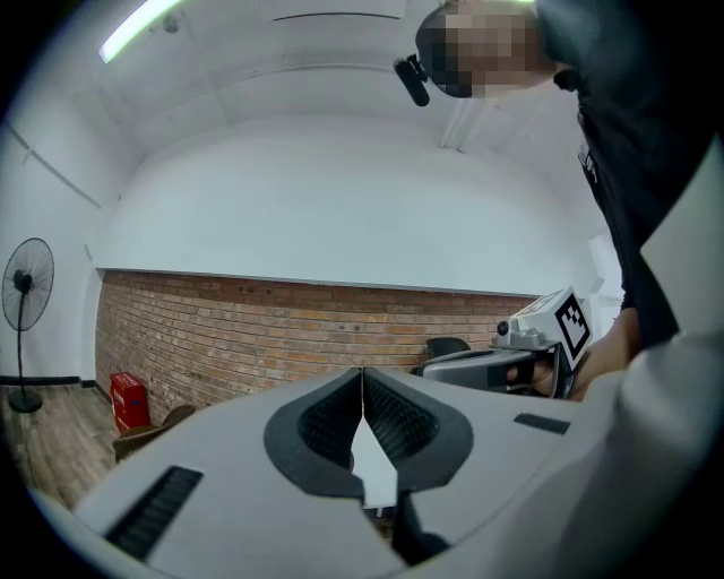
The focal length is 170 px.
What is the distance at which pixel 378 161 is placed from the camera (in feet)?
3.577

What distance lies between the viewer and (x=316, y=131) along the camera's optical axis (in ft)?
3.739

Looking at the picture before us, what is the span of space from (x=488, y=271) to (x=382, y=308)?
72.3 cm

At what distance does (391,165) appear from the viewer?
3.576 ft

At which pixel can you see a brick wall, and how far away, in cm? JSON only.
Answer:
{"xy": [249, 329], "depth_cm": 88.2}

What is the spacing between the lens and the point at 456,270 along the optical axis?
924 millimetres

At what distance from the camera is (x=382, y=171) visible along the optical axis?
1.065 meters

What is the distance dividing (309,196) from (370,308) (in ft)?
2.556

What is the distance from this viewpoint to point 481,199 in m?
1.103

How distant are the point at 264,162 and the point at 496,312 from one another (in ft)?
6.682

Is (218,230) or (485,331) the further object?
(485,331)

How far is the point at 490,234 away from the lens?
102.3 cm

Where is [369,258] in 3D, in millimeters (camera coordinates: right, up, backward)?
(46, 152, -893)

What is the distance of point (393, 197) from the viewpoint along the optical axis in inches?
39.81

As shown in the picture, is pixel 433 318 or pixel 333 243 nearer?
pixel 333 243

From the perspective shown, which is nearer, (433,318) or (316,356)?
(316,356)

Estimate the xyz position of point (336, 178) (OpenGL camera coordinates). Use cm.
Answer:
(-15.9, 72.2, -101.4)

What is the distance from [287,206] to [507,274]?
1498mm
